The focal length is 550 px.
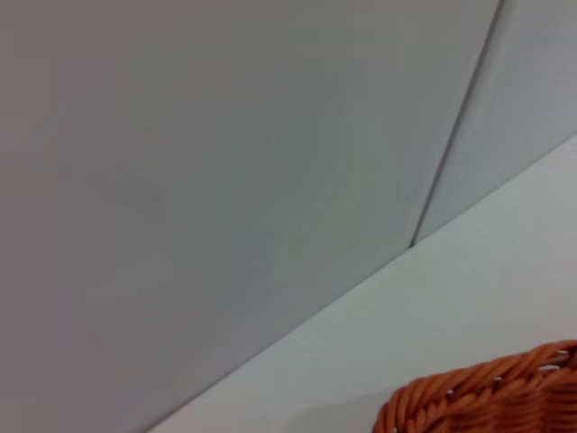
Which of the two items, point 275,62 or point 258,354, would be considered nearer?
point 275,62

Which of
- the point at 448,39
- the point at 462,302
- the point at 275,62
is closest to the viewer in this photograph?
the point at 275,62

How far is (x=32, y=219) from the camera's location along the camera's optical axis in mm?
160

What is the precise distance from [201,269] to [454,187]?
0.202 meters

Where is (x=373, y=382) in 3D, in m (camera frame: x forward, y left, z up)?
(0.308, -0.051, -0.091)

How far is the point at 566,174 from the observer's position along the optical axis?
0.443 m

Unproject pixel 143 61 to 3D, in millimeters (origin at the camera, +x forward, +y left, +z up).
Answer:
(153, 38, 44)

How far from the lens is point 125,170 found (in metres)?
0.173

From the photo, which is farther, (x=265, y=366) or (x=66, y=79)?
(x=265, y=366)

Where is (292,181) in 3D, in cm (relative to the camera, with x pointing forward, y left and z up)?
(23.7, -0.4, 1.6)

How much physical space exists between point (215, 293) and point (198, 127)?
0.094 m

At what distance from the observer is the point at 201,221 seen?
0.697 feet

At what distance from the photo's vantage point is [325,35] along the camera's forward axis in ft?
0.641

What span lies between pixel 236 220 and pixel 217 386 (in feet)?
0.391

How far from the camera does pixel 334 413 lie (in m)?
0.294

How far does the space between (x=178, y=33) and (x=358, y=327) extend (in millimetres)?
225

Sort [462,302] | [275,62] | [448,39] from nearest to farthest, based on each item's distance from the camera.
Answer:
1. [275,62]
2. [448,39]
3. [462,302]

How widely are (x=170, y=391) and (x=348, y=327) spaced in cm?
11.2

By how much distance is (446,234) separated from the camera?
39.0 cm

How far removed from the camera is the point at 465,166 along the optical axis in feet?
1.161

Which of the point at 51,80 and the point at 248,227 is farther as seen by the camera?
the point at 248,227

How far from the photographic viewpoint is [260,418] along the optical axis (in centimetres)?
29.1

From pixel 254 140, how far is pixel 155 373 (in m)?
0.125
